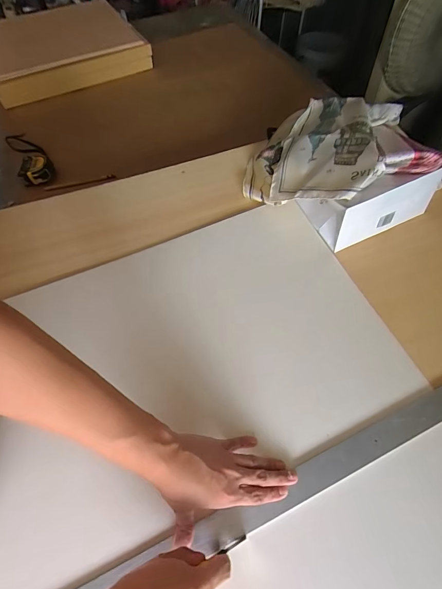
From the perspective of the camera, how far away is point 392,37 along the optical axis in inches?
43.56

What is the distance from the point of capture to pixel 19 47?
994mm

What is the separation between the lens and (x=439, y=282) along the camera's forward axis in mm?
573

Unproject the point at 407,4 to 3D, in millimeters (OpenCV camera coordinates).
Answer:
(576, -896, 1045)

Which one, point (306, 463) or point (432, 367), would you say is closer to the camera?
point (306, 463)

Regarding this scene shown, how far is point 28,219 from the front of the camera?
61.8cm

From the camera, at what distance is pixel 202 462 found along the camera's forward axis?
0.377 meters

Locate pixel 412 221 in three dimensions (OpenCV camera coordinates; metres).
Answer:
(0.355, -0.136, 0.626)

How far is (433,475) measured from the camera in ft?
1.430

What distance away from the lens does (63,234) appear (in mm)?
610

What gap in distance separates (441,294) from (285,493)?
0.405 meters

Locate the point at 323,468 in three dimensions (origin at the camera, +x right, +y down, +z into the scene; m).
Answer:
(0.132, 0.224, 0.436)

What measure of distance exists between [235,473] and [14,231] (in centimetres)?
54.7

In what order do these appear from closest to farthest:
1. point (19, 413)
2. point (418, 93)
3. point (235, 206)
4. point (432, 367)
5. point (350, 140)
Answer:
point (19, 413) → point (432, 367) → point (350, 140) → point (235, 206) → point (418, 93)

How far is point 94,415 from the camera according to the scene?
308 mm

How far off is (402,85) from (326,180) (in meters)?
1.046

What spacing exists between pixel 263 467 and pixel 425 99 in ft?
5.069

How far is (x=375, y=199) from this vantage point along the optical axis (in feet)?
1.727

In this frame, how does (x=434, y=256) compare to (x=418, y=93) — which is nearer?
(x=434, y=256)

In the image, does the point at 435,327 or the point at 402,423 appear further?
the point at 435,327

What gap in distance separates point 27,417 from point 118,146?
96.0cm

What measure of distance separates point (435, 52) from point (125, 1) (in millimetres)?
1776

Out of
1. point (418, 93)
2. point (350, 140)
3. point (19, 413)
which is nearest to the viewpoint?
point (19, 413)
